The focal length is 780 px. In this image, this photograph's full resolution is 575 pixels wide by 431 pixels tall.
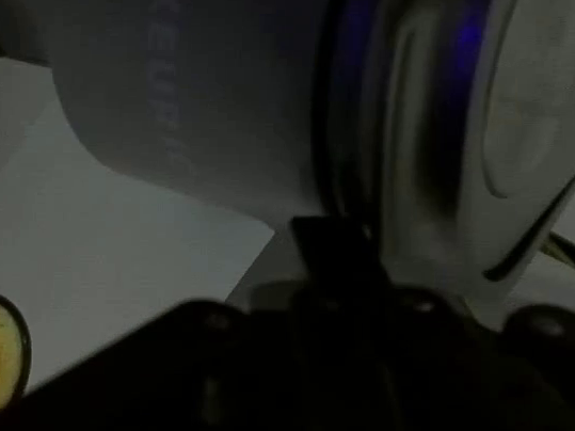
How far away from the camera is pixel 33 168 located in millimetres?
441

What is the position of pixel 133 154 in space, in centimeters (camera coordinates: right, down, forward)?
(-4.5, -1.8, 22.6)

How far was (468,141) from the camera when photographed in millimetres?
177

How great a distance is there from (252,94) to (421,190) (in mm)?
46

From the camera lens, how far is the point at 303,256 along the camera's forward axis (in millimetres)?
152

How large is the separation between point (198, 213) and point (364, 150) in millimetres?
412

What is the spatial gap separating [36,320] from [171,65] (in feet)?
1.043

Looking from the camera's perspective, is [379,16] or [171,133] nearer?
[379,16]

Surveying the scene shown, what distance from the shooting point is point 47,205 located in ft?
1.497

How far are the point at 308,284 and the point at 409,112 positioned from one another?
0.052 m

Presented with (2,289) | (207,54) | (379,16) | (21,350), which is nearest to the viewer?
(379,16)

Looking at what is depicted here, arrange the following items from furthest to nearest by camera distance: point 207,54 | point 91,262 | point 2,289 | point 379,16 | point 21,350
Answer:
1. point 91,262
2. point 2,289
3. point 21,350
4. point 207,54
5. point 379,16

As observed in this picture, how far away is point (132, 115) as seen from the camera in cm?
21.5

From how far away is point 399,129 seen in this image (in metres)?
0.174

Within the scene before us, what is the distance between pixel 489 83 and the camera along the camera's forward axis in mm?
178

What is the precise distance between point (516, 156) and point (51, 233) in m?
0.327

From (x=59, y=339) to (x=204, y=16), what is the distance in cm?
35.1

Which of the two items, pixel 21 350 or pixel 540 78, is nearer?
pixel 540 78

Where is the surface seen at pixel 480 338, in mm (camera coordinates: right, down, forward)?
(29, 19, 124)

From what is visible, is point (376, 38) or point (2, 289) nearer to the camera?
point (376, 38)

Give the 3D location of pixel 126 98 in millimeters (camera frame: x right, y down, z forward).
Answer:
(-45, -32, 213)

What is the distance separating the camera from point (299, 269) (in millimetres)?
153

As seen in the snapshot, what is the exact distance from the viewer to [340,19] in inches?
6.88
